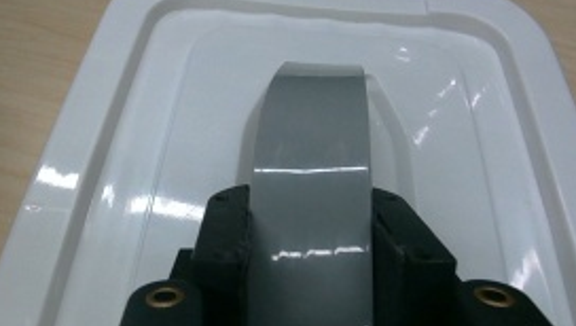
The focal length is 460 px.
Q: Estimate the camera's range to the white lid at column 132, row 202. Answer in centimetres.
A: 13.7 centimetres
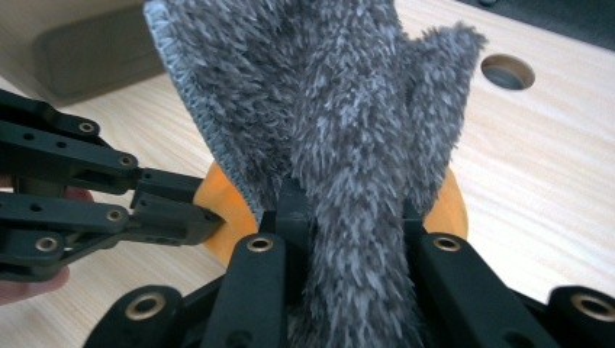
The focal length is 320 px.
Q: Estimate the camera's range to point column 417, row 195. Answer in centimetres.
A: 10.3 centimetres
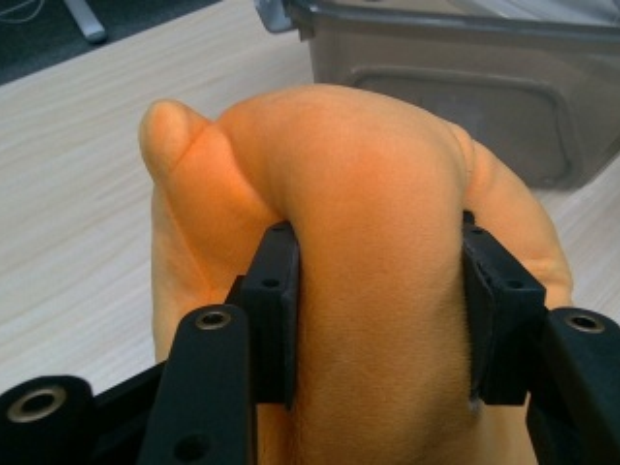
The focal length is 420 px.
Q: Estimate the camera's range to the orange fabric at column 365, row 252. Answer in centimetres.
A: 8.3 centimetres
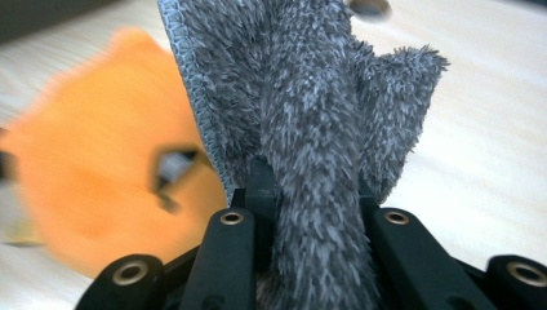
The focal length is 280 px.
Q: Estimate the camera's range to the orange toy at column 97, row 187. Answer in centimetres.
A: 12.8 centimetres
